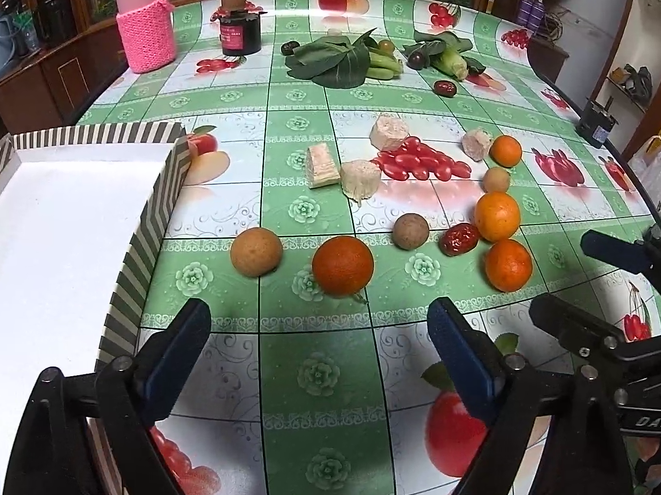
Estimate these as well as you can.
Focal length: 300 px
**Lowering the maximum range of a depth filter until one of the pink knitted bottle near (144, 22) or the brown round fruit near (256, 249) is dropped, which goes first?**
the pink knitted bottle

**Turn this picture upside down. Is the pink knitted bottle near (144, 22) then on the right or left of the brown round fruit near (256, 249)?**
right

**In photo terms, if a rope tied to the white tray near (96, 173) is pulled leftwards, does the white tray near (96, 173) move away from the centre or toward the centre?**
away from the centre

**After a horizontal flip of the picture, would the brown round fruit near (256, 249) sit further to the right or left than the pink knitted bottle near (144, 22)?**
left

**Treated as a south-up map, would the pink knitted bottle near (144, 22) lie to the north of the brown round fruit near (256, 249)?**
no

